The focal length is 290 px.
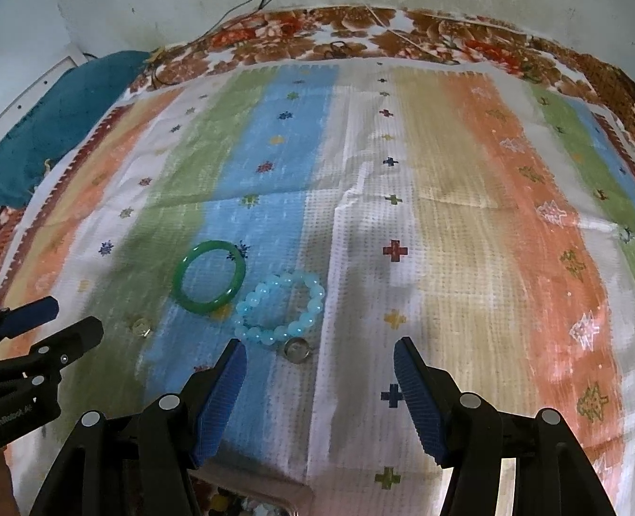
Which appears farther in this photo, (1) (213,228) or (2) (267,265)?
(1) (213,228)

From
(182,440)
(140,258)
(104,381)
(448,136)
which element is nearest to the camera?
(182,440)

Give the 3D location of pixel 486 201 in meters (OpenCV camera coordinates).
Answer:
(0.169, -0.059, 0.254)

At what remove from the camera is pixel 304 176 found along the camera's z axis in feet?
0.99

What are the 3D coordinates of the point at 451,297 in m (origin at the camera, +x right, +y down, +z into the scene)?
(0.104, 0.030, 0.208)

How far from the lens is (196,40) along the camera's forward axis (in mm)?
665

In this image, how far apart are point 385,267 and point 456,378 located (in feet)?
0.34

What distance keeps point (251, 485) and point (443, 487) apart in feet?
0.39

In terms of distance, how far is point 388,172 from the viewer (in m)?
0.29

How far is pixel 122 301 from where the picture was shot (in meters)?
0.24

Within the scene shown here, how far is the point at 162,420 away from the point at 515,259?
0.27 meters

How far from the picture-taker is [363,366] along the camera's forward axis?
189mm

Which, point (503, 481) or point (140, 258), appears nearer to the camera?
point (503, 481)

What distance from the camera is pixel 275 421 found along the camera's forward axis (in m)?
0.18

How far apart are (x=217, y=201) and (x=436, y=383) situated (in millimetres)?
284

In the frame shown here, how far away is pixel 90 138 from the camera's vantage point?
0.52 m

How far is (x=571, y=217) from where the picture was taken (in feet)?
0.78

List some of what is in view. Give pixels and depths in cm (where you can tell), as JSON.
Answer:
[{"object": "small silver ring", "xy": [297, 349]}, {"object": "light blue bead bracelet", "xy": [279, 307]}, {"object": "green bangle", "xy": [211, 276]}, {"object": "striped cloth", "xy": [467, 212], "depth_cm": 24.9}, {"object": "small gold ring", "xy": [140, 326]}]
